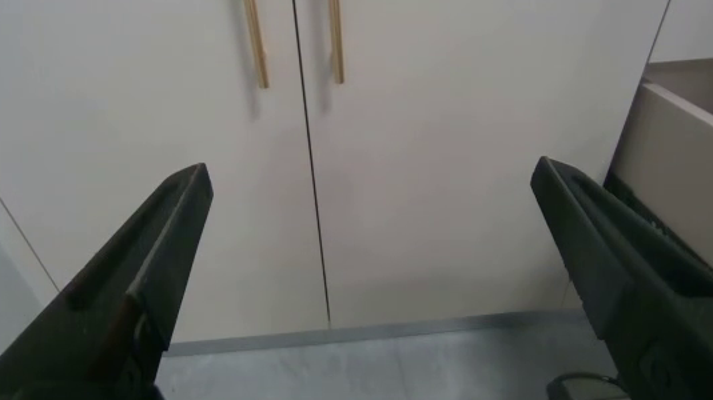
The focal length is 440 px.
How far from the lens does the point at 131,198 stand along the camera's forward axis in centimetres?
54.6

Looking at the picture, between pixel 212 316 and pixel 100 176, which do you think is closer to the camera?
pixel 100 176

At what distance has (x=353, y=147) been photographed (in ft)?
1.80

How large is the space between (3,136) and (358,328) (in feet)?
2.10

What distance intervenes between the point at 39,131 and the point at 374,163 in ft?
1.29

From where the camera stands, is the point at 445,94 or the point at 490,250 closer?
the point at 445,94

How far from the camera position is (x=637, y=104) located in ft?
1.89

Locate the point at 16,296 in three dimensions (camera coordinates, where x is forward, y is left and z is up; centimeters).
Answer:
(58.4, 47.3, -13.5)

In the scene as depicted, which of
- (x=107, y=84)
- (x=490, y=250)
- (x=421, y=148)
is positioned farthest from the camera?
(x=490, y=250)

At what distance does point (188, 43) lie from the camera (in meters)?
0.44

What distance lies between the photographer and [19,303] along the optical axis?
1.931 feet

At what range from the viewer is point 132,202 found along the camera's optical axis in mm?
549

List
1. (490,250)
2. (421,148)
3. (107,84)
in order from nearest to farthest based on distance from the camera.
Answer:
(107,84) → (421,148) → (490,250)

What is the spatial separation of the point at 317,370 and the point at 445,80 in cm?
58.8

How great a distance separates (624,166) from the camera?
61.4 centimetres

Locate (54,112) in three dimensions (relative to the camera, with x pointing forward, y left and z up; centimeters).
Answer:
(46.4, 33.5, 9.7)

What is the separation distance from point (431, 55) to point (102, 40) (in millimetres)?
348

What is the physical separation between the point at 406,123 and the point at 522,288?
40.2 centimetres

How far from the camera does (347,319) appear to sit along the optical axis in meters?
0.76

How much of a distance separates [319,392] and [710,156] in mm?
682

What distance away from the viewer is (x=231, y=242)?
24.19 inches

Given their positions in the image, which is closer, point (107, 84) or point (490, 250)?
point (107, 84)

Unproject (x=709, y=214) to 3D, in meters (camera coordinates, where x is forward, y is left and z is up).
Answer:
(0.492, -0.393, -0.016)
